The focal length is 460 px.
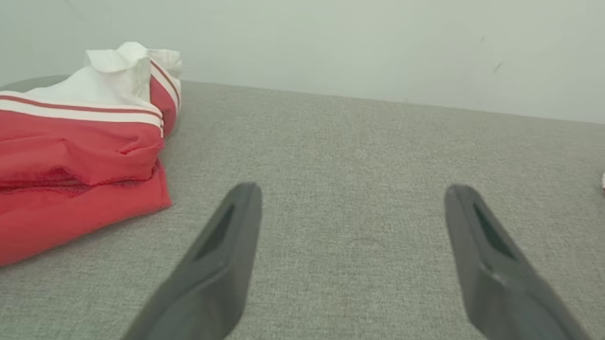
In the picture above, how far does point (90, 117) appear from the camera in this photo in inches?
11.93

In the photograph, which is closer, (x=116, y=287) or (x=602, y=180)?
(x=116, y=287)

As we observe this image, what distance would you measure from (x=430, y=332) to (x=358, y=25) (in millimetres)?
486

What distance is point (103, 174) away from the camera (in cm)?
28.4

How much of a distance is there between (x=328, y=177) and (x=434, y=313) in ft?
0.41

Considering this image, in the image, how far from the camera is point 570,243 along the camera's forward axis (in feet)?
0.90

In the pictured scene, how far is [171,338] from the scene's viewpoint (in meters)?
0.07

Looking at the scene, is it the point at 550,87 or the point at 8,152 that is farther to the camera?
the point at 550,87

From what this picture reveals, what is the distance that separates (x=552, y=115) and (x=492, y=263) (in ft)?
2.22

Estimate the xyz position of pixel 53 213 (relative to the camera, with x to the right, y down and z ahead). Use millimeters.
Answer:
(-131, 23, 249)

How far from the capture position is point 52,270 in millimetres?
244

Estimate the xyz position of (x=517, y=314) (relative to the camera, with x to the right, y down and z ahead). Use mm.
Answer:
(35, 24, 72)

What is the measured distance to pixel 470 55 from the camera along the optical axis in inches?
24.72

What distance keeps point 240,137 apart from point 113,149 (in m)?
0.10

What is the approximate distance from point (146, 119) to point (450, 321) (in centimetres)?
22.2

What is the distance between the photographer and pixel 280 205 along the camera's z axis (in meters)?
0.29

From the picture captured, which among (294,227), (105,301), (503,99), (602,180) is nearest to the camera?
(105,301)

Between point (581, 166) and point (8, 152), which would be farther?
point (581, 166)

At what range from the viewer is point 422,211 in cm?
29.3

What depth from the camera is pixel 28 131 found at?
0.29 m

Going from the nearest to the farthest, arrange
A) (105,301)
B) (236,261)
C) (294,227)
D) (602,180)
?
1. (236,261)
2. (105,301)
3. (294,227)
4. (602,180)

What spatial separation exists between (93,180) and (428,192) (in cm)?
21.4

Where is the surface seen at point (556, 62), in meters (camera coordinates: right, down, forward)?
(0.358, -0.153, 0.623)
